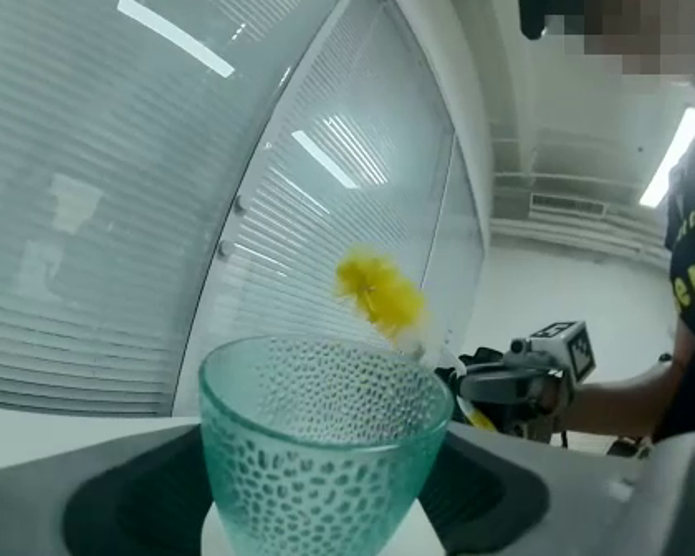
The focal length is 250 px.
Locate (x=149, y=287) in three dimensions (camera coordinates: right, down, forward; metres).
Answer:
(-0.342, 0.009, 0.354)

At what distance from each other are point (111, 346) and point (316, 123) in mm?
685

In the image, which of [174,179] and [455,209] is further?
[455,209]

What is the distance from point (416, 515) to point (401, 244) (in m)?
0.96

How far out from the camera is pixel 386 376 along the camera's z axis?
0.09m

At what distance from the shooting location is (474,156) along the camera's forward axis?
1969 mm

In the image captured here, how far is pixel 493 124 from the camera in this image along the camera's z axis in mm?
2521

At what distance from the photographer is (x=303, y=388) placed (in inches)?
3.70

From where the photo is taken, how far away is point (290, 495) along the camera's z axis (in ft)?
0.15

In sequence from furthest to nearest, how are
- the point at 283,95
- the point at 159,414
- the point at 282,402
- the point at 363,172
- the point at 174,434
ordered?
1. the point at 363,172
2. the point at 283,95
3. the point at 159,414
4. the point at 282,402
5. the point at 174,434

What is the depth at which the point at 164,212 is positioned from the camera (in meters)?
0.36

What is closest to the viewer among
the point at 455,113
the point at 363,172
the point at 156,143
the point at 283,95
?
the point at 156,143

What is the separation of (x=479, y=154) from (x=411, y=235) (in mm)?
1687

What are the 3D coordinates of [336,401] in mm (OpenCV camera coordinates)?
(-4, 51, 95)

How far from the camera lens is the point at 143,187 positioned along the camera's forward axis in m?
0.32

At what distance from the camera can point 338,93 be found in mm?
651

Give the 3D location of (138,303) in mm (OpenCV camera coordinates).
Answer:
(-358, 37, 339)

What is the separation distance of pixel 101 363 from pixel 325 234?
60.1 centimetres

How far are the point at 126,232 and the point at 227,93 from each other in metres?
0.33

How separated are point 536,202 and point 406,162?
2881 mm

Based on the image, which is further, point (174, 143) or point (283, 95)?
point (283, 95)

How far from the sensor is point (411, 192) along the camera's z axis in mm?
1098

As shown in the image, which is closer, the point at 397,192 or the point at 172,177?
the point at 172,177
